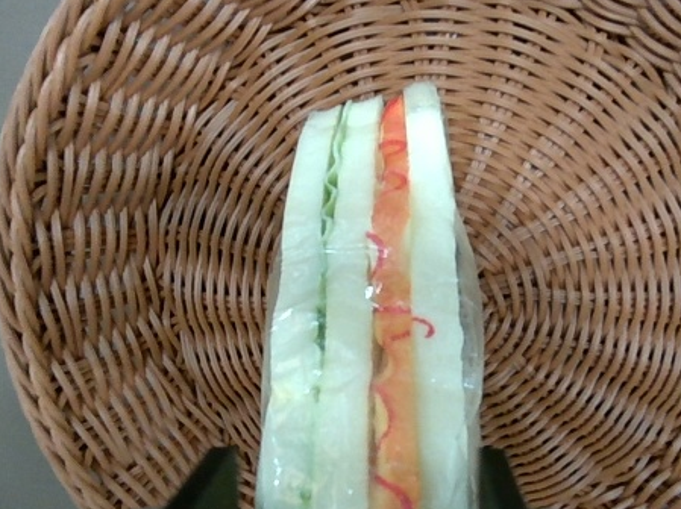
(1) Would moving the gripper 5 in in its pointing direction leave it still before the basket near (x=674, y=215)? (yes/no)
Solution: no
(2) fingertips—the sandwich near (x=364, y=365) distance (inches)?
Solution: about 1.6 in
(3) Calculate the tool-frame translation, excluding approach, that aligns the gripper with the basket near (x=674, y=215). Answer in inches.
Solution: right by 4.3 in, up by 2.7 in
